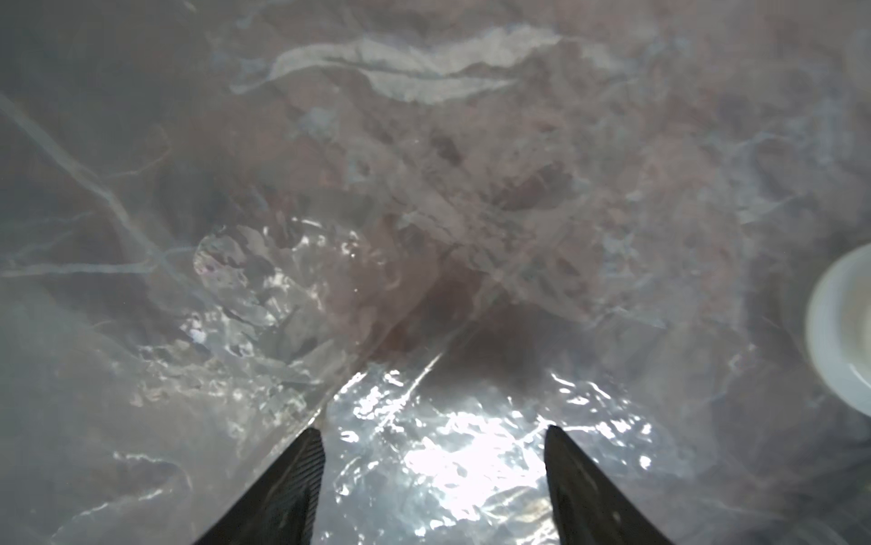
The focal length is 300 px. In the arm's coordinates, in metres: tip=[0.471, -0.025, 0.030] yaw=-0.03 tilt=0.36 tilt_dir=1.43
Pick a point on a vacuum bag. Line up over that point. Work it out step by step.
Vacuum bag: at (470, 453)
Going straight down, the gripper lands at: (433, 419)
Offset right in the image ≈ 0.013 m
Offset up in the image ≈ -0.013 m
Image right, in the arm's axes = (cos(yaw), sin(yaw)) = (cos(-0.03), sin(-0.03)) = (1.000, -0.030)
Image up, in the arm's axes = (-sin(yaw), cos(yaw)) = (0.030, 1.000)
Move = offset right × image right + offset up × image up = 0.013 × (1.000, -0.030) + (-0.013) × (0.030, 1.000) = (0.013, -0.013) m
New position = tip + move = (0.471, -0.025) + (0.013, -0.013) = (0.484, -0.038) m
Distance to move = √(0.013² + (-0.013)²) = 0.018 m
Already lined up (within 0.02 m)? 0.018 < 0.02, so yes
